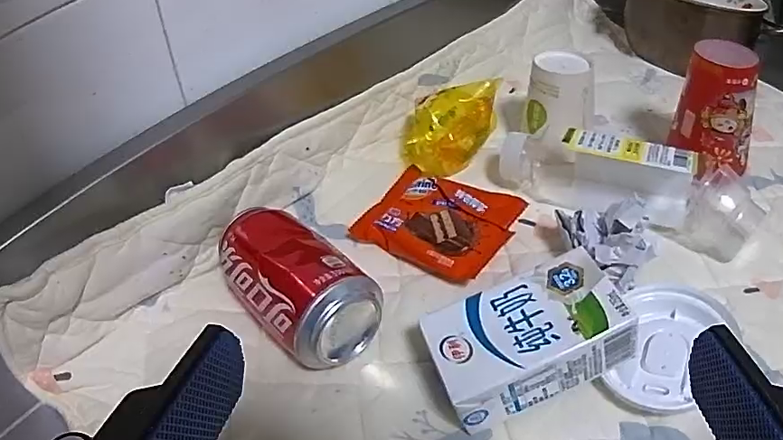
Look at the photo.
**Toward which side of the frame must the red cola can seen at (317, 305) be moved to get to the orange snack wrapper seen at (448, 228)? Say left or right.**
Right.

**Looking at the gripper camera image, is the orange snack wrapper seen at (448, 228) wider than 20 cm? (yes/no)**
No.

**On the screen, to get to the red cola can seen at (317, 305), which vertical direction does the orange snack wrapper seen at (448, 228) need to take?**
Down.

